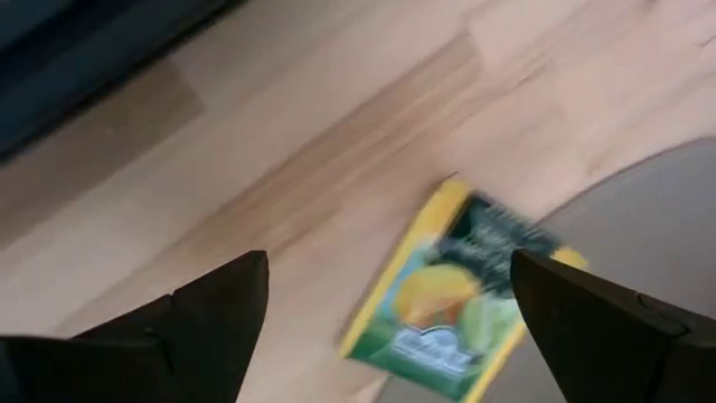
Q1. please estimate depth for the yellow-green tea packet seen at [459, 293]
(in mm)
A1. roughly 128 mm

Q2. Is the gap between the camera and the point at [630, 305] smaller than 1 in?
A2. no

